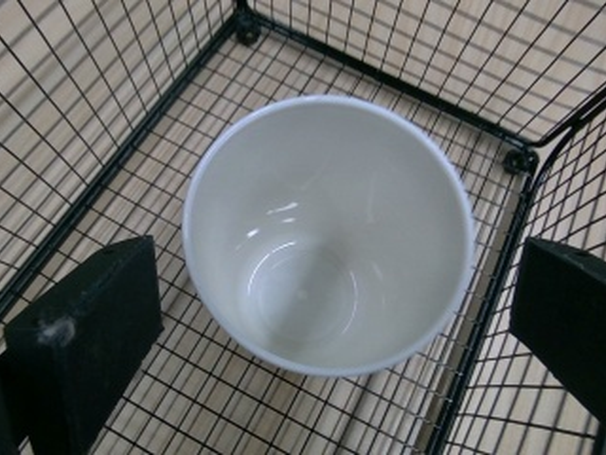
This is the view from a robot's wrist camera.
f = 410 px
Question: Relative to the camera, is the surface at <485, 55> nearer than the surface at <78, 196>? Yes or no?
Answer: no

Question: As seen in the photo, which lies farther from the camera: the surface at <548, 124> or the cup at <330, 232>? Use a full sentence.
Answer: Of the surface at <548, 124> and the cup at <330, 232>, the camera is farther from the surface at <548, 124>.

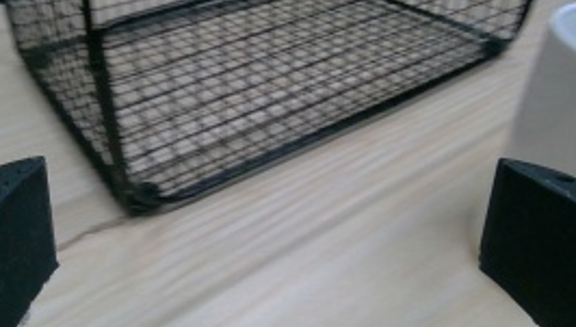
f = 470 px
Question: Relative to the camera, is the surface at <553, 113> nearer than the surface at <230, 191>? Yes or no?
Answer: yes

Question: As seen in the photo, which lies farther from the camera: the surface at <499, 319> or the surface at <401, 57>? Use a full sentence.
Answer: Of the surface at <499, 319> and the surface at <401, 57>, the camera is farther from the surface at <401, 57>.

